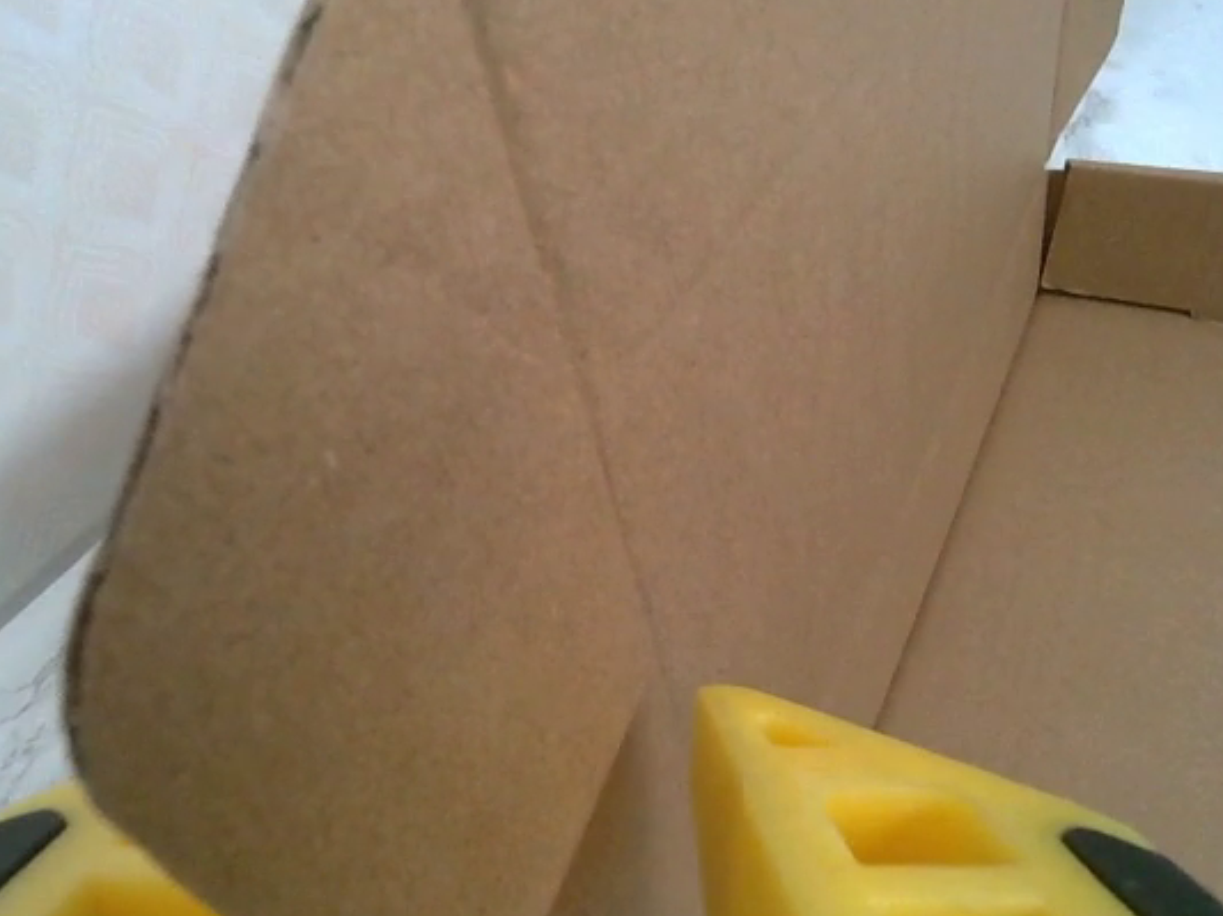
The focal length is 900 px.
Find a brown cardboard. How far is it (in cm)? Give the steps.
Location: (1189, 242)
Endpoints: (1168, 307), (1190, 174)
Size in pixels = sqrt((1190 - 1168)^2 + (307 - 174)^2) = 135 px
Physical size ≈ 4.3 cm
Depth = focal length * physical size / size in pixels = 900 * 4.3 / 135 = 28.7 cm
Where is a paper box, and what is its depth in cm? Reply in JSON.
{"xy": [577, 407], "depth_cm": 7.3}
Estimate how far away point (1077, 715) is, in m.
0.21
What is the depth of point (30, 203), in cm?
29.6
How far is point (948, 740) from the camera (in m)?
0.21
